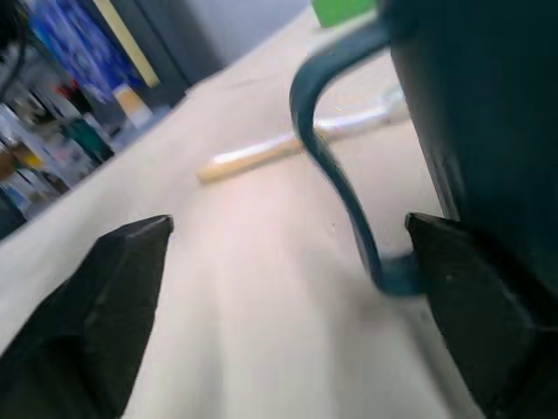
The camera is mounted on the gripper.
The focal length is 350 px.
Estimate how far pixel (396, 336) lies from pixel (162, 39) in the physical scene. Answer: Around 878 mm
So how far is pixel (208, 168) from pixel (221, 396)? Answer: Around 175 mm
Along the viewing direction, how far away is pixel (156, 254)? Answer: Around 87 mm
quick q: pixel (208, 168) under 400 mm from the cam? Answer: Yes
